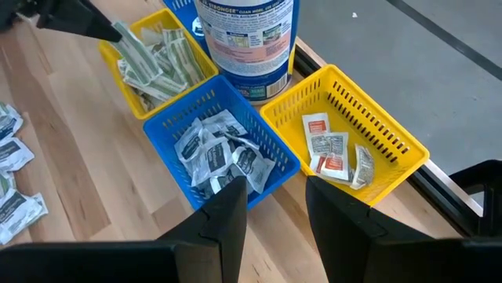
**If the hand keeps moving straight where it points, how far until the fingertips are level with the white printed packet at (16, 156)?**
Around 21.5 cm to go.

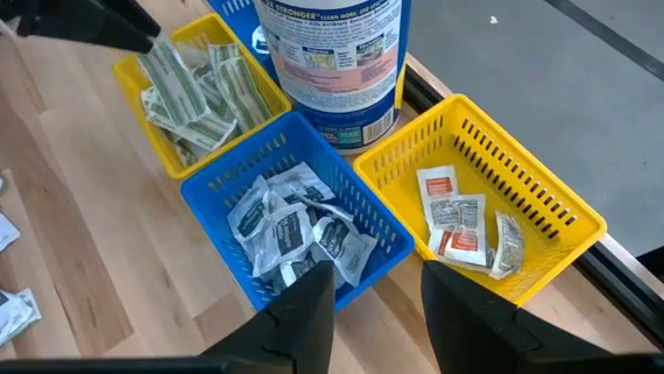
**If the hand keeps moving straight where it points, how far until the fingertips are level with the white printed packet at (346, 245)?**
Around 17.0 cm to go.

